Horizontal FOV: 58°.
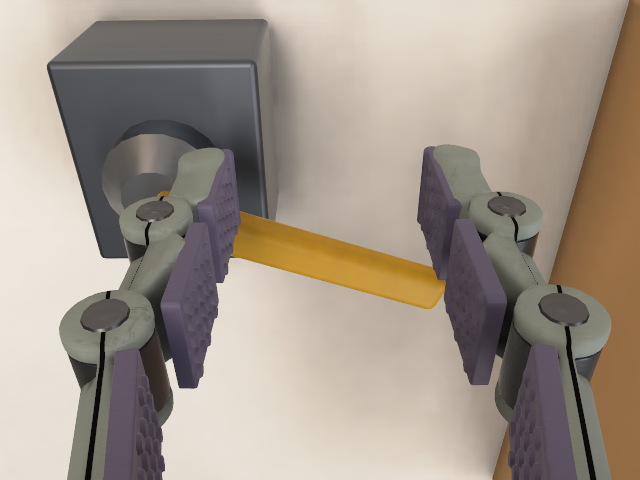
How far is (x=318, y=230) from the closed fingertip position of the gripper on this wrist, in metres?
0.110

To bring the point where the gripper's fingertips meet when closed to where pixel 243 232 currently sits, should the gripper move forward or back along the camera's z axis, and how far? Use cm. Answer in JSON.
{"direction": "forward", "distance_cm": 2.4}

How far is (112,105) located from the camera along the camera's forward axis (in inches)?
6.69

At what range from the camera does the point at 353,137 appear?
22.5 centimetres

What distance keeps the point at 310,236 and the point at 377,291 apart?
0.087ft

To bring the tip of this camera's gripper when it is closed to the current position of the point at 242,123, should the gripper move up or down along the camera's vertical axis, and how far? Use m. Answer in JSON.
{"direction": "up", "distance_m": 0.030}

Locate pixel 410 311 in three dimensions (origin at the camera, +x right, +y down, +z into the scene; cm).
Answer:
(4.3, 3.4, 27.7)

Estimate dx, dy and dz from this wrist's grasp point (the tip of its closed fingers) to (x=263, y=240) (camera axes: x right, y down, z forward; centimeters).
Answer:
(-1.8, 0.5, 2.5)

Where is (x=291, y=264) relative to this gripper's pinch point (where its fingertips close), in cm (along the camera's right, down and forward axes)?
(-1.1, 1.2, 3.0)

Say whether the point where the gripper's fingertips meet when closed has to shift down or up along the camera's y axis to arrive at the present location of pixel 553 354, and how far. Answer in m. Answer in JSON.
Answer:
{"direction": "down", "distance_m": 0.022}

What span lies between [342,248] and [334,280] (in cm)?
1.0

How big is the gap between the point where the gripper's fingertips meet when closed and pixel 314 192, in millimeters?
100

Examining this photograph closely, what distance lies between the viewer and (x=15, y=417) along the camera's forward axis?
12.81 inches

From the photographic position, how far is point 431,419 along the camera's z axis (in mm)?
324

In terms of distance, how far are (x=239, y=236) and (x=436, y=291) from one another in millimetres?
61

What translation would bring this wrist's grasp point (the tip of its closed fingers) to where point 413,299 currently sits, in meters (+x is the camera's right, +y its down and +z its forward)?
(0.026, 0.023, 0.037)

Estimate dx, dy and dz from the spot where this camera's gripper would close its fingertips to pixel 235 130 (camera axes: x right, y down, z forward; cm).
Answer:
(-2.8, -2.8, 3.5)

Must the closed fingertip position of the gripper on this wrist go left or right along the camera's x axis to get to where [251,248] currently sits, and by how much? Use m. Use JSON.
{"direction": "left", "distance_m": 0.022}

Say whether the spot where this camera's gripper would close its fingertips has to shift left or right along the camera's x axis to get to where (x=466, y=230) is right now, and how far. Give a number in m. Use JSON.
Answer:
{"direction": "right", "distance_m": 0.027}

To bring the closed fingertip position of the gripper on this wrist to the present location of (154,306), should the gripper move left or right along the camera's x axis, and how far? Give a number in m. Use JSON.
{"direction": "left", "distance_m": 0.033}
